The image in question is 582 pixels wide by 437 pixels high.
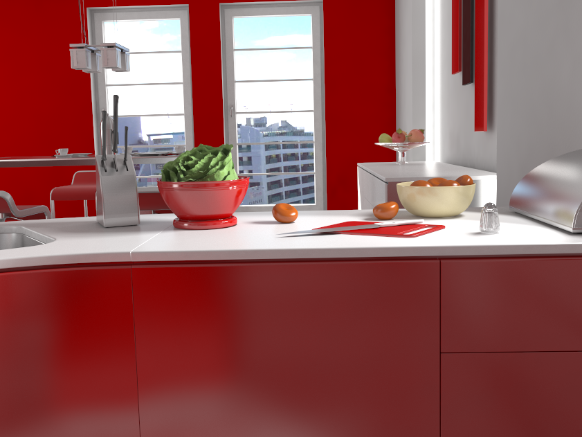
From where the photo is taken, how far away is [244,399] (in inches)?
48.5

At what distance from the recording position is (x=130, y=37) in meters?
6.06

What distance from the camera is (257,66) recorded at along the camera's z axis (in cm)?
606

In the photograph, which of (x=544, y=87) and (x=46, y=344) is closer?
(x=46, y=344)

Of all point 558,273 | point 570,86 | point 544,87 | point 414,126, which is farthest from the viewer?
point 414,126

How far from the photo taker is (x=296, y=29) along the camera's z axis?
6.00 metres

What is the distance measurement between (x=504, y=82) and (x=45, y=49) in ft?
15.9

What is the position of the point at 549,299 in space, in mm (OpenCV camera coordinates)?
(498, 156, 1188)

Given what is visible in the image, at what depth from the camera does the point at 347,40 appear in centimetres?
588

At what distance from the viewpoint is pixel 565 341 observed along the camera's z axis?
1.20 m

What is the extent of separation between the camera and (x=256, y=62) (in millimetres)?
6058

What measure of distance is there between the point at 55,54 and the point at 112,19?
2.17 ft

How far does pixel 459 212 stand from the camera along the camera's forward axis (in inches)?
61.6

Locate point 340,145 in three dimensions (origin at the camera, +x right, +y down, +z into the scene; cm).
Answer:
(48, -72, 602)

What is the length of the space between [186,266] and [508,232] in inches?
26.8

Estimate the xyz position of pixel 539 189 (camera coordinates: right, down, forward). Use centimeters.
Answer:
(60, -7, 149)

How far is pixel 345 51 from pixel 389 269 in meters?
5.02

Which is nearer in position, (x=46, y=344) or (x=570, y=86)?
(x=46, y=344)

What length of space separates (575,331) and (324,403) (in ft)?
1.66

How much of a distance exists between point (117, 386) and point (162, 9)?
214 inches

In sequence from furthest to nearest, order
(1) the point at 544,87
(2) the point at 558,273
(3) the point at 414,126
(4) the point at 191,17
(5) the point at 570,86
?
(4) the point at 191,17
(3) the point at 414,126
(1) the point at 544,87
(5) the point at 570,86
(2) the point at 558,273

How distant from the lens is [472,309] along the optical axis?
3.92 ft

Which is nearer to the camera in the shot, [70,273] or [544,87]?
[70,273]
